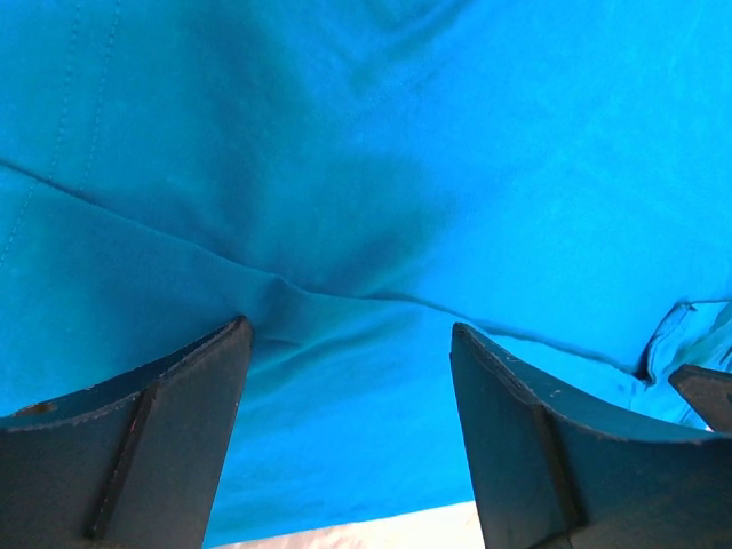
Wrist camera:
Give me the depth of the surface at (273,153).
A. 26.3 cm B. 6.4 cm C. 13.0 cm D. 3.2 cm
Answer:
C.
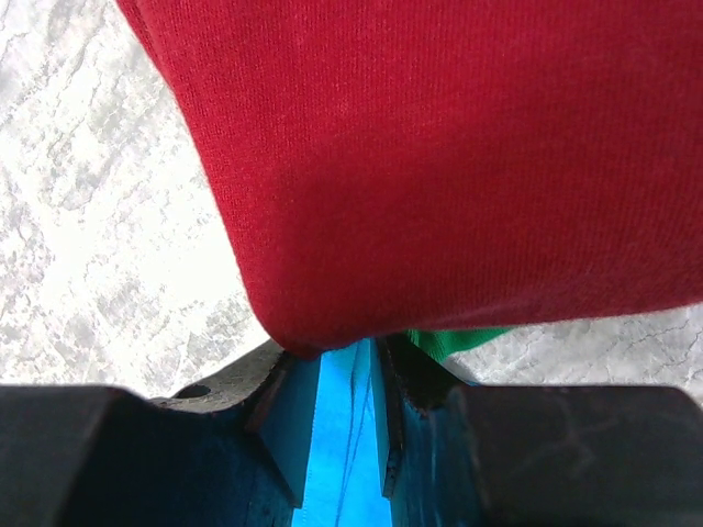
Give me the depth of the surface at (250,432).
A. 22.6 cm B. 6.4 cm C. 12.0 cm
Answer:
B.
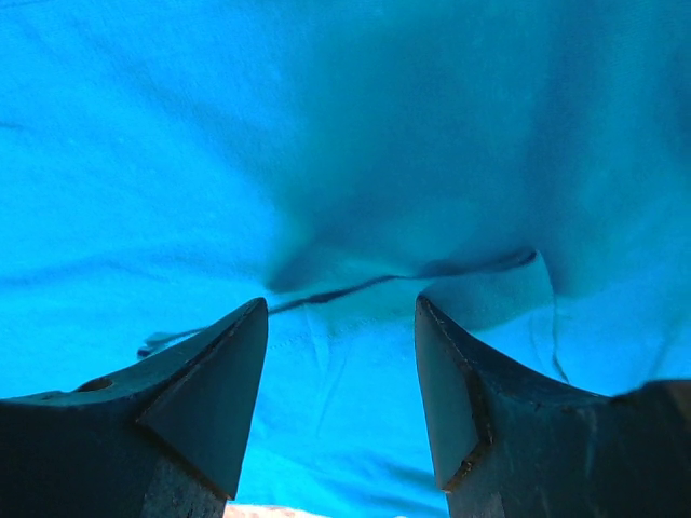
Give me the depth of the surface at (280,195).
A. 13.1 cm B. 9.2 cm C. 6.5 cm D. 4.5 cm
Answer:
A.
